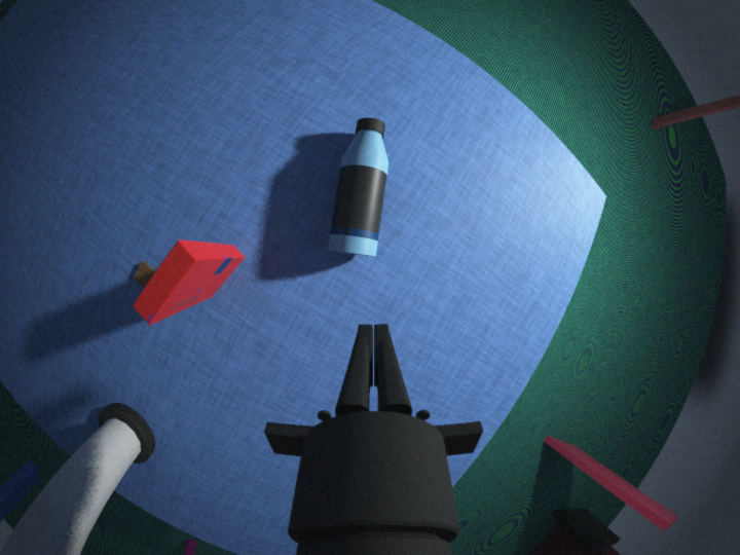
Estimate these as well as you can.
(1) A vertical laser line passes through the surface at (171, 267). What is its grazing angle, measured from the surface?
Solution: About 90 deg.
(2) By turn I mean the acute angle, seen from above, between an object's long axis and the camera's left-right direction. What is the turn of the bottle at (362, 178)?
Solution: About 82 deg.
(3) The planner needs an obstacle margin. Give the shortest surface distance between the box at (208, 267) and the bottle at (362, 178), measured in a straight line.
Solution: About 3.4 inches.
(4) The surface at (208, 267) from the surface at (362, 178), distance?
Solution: About 6.1 inches.
